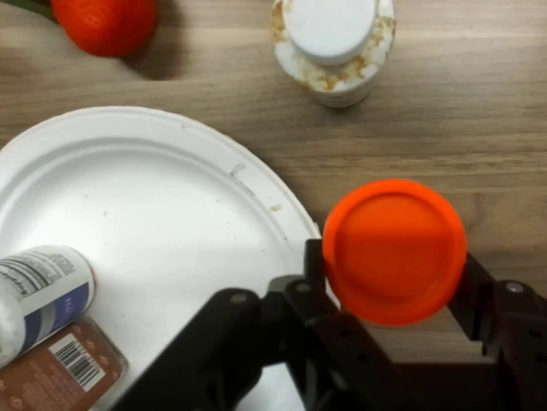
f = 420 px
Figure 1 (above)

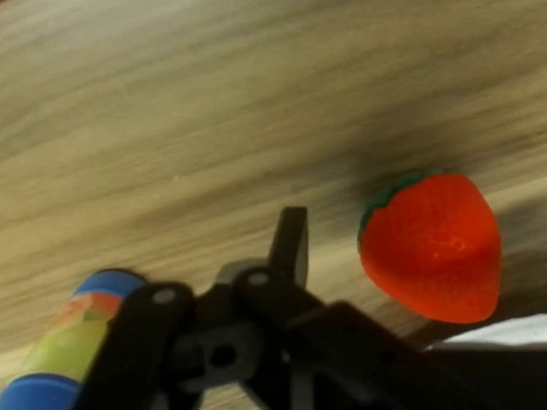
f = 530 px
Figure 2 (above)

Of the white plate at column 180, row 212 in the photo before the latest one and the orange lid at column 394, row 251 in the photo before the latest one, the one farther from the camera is the white plate.
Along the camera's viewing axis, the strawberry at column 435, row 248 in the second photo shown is 6 in out.
